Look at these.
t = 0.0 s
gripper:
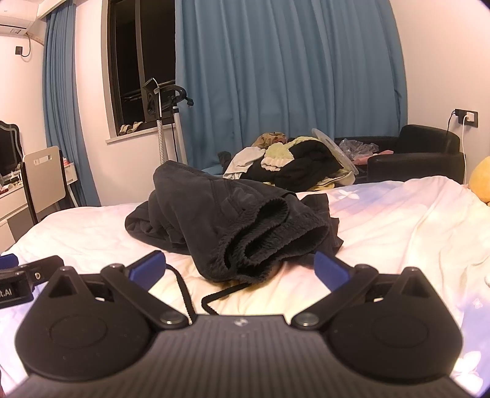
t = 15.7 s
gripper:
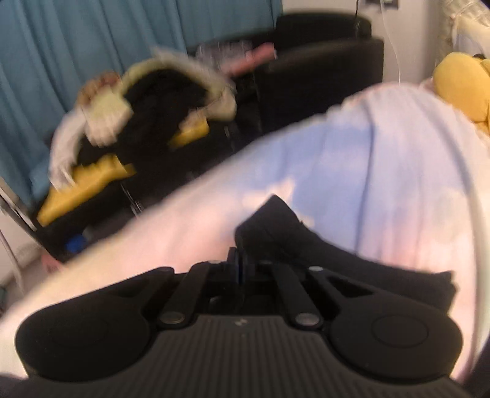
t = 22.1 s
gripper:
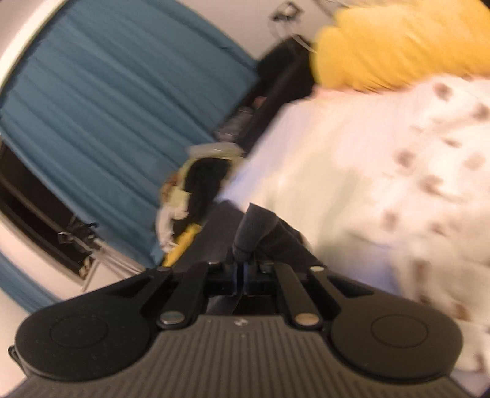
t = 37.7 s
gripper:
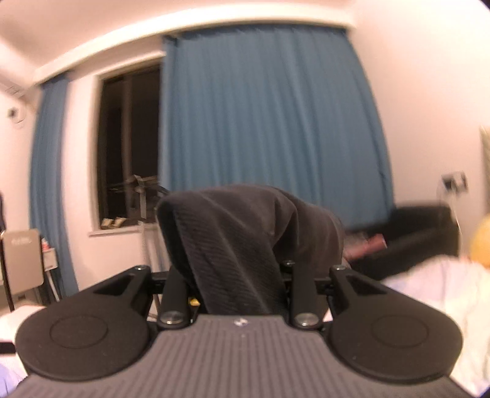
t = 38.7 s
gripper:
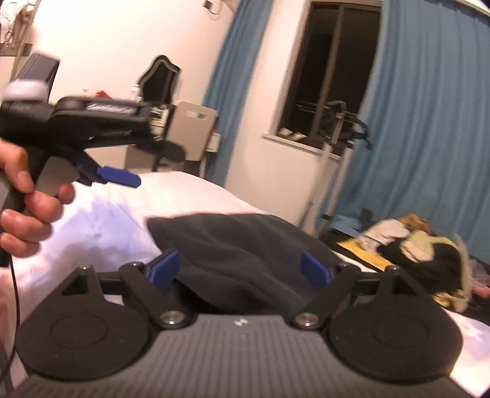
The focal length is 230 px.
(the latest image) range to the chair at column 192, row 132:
4.2 ft
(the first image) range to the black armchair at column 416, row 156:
2.7 ft
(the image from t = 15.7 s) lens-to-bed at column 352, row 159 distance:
0.8 ft
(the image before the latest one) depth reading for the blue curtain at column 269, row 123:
5.1 ft
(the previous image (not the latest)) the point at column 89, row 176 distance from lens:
5.1 ft
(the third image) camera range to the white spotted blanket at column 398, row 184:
0.8 ft
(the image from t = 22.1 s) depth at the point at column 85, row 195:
4.7 ft
